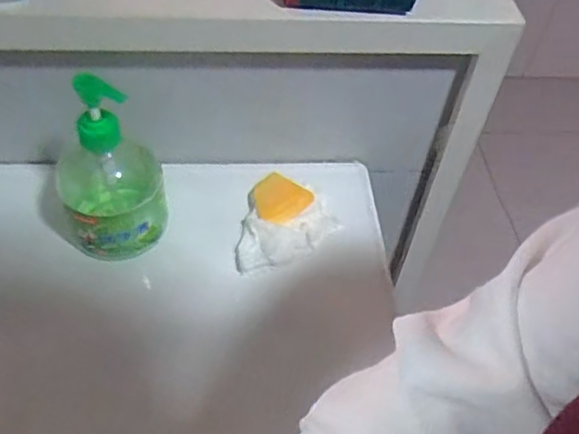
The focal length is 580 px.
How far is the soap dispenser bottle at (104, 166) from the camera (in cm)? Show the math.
Endpoints: (76, 73), (132, 257)
Actual size ≈ 15.7 cm
Size in the image = √((132 - 76)² + (257 - 73)²) = 192 px
Distance = focal length × actual size / size in the image = 580 × 15.7 / 192 = 47.4 cm
